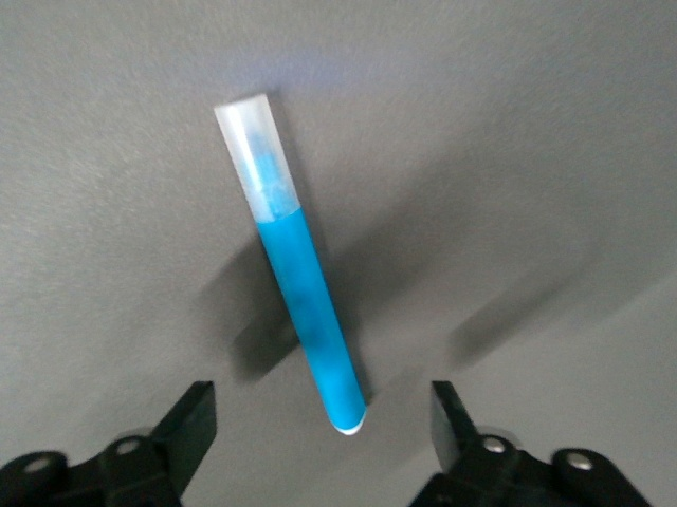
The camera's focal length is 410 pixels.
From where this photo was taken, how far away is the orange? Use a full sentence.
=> I'd need a view that shows the orange, and this one doesn't.
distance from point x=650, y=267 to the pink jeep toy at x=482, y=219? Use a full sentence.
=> I'd need a view that shows the pink jeep toy, and this one doesn't.
Locate a blue marker and estimate the distance from the camera (centimeters).
=> x=291, y=274, 13.6 centimeters
More than 7 centimeters between the camera and point x=390, y=92? Write 1 for yes and 0 for no.
=> 1
